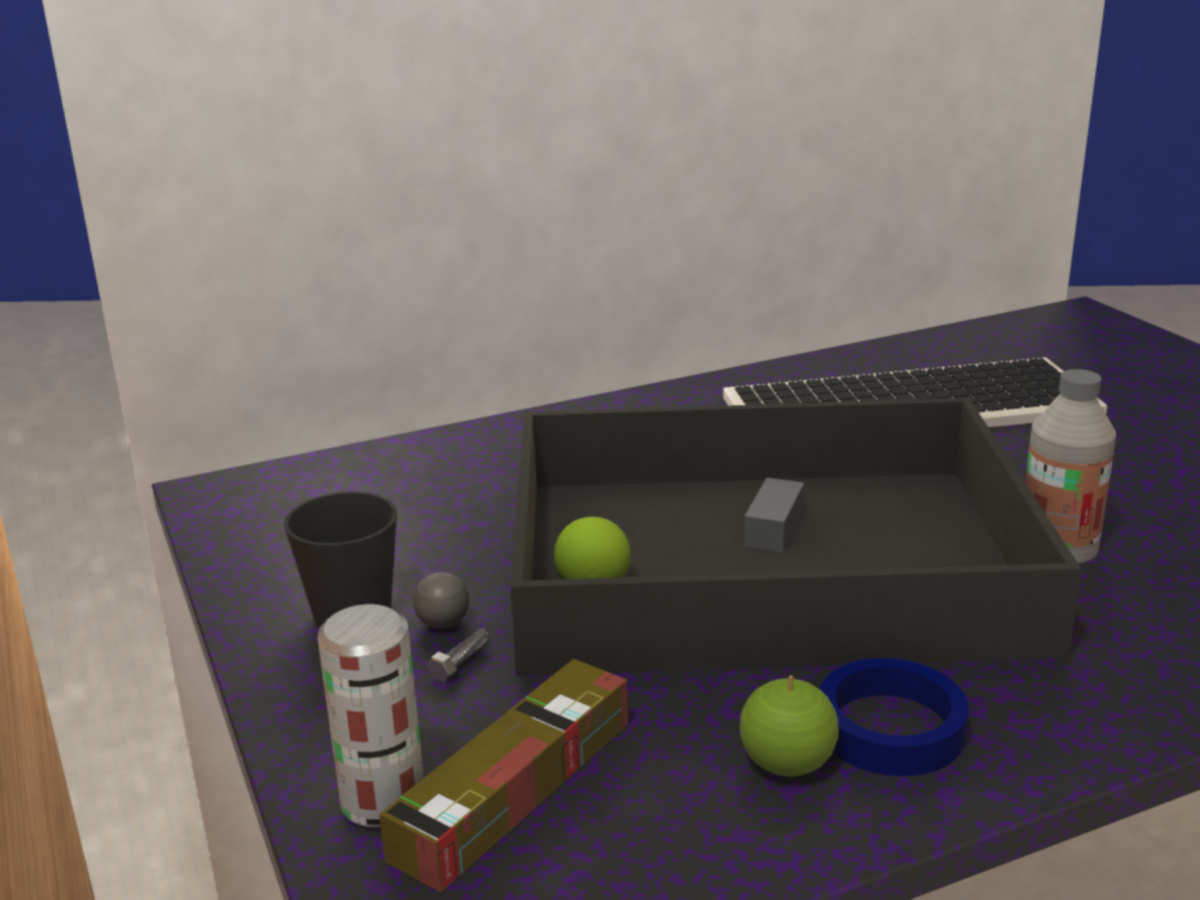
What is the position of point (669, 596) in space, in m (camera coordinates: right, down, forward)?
(0.049, 0.103, 0.960)

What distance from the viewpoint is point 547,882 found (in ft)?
2.62

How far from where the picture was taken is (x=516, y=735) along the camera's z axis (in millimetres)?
862

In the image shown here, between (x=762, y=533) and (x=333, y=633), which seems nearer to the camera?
(x=333, y=633)

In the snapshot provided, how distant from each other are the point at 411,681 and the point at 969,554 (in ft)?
1.69

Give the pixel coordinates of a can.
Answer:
[370,709]

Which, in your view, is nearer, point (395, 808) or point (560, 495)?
point (395, 808)

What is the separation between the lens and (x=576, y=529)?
1.06 meters

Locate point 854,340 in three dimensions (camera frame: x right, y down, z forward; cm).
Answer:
(30.1, -13.0, 161.6)

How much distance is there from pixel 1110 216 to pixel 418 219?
11.341 ft

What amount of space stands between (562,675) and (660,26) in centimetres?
72.9

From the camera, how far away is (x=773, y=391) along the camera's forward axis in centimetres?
140.4

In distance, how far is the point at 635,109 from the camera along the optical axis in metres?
1.38

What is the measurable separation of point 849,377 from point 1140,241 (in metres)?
3.26

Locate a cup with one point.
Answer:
(344, 563)

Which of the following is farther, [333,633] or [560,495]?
[560,495]

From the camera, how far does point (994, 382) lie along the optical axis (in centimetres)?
140.2

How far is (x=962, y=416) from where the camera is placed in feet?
4.00

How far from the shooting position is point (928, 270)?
1620 mm
